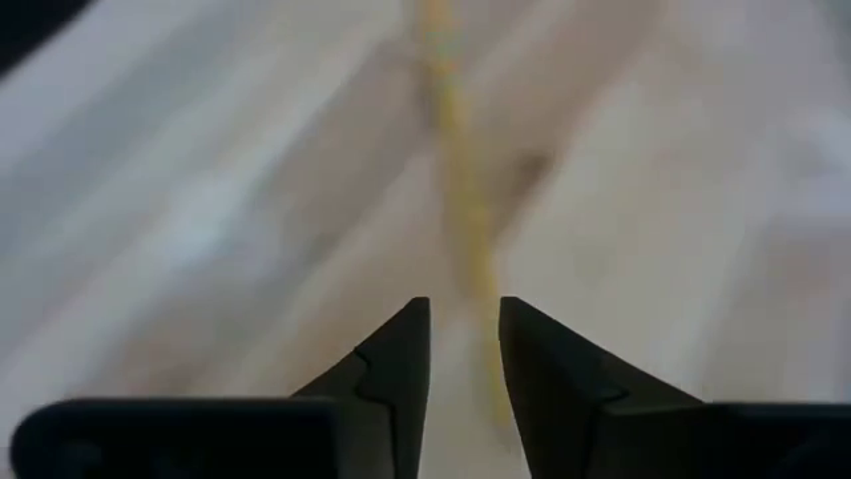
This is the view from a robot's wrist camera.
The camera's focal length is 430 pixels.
The axial distance from the jaws to the pencil seen at (459, 174) is 6.3 cm.
Relative to where the jaws point in the wrist view, the pencil seen at (459, 174) is 2.5 cm up.
